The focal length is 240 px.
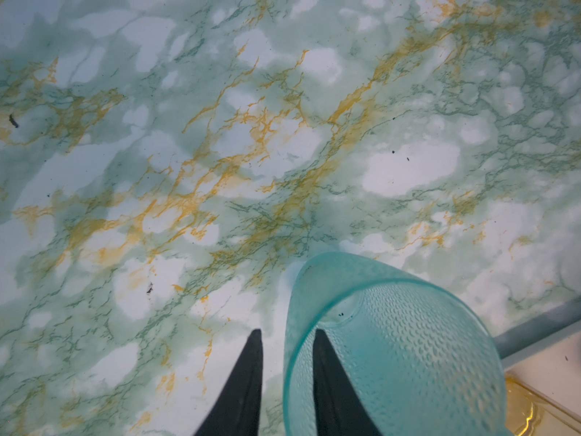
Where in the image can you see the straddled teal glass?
[394, 339]

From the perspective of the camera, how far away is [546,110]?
0.206 meters

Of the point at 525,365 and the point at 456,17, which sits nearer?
the point at 456,17

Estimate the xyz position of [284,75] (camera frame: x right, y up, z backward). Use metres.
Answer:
(-0.004, 0.107, -0.189)

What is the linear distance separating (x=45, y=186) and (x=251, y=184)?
157 millimetres

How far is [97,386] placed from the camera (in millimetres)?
197

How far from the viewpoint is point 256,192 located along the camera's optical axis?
0.638 ft

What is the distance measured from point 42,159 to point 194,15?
156 millimetres

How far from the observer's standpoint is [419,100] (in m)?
0.198

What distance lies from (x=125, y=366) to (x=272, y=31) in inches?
10.75

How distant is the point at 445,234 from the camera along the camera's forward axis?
0.682 ft

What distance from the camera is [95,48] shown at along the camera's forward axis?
0.177m

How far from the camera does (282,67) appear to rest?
188mm

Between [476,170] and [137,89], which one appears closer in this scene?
[137,89]

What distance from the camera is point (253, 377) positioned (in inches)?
2.91

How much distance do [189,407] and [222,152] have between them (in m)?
0.193

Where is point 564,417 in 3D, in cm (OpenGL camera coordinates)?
(23.4, -16.0, -22.4)
